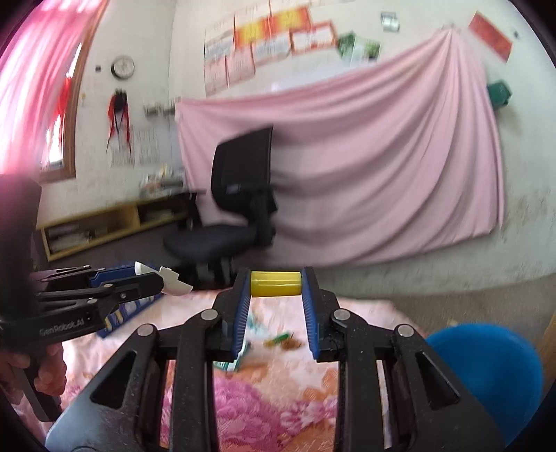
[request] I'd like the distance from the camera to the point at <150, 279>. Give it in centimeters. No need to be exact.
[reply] 19
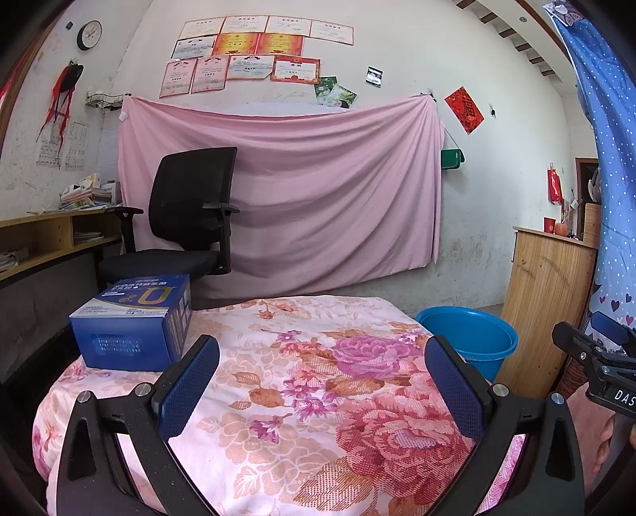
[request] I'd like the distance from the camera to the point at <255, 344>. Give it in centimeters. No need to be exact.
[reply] 31
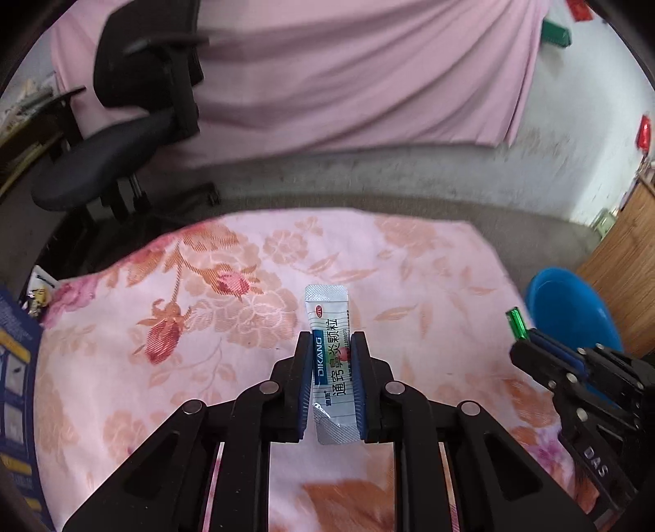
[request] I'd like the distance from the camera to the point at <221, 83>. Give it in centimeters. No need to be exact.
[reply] 56
